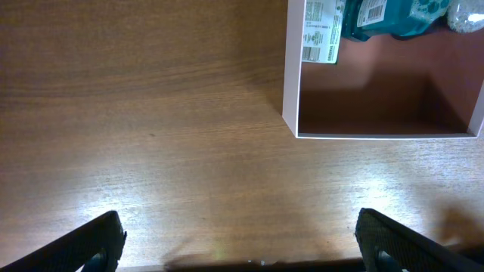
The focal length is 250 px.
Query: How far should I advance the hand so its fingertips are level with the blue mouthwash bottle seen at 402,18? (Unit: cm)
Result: Around 13.9 centimeters
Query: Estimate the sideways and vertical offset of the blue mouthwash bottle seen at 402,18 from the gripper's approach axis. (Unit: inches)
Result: Right by 4.9 inches, up by 2.8 inches
